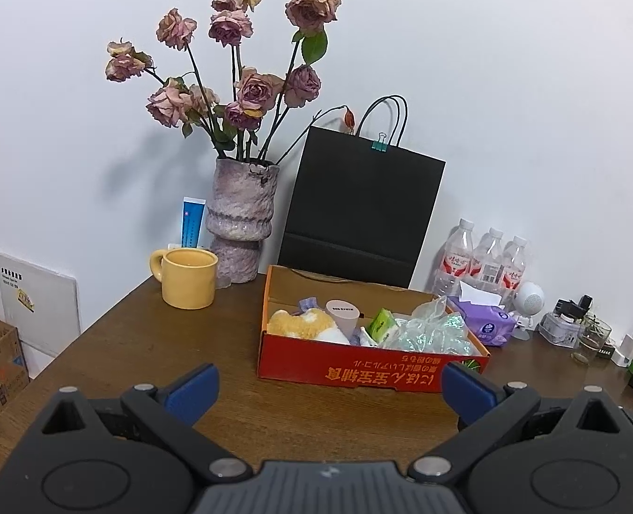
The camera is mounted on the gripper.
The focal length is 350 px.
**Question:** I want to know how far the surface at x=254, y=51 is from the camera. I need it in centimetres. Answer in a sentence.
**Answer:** That's 65.4 centimetres.

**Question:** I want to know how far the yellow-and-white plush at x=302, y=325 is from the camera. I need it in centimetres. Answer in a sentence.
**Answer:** That's 48.3 centimetres.

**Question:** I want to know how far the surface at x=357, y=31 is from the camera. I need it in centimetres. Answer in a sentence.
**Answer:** That's 63.3 centimetres.

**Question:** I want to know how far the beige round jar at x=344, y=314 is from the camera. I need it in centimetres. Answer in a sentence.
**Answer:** That's 54.2 centimetres.

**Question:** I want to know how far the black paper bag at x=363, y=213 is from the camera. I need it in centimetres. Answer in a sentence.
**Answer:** That's 62.9 centimetres.

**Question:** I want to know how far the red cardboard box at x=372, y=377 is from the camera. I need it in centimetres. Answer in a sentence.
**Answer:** That's 44.3 centimetres.

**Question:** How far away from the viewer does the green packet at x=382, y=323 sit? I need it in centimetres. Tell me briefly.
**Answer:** Depth: 56.6 centimetres.

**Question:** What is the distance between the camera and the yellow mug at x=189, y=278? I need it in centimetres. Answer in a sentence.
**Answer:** The yellow mug at x=189, y=278 sits about 53.7 centimetres away.

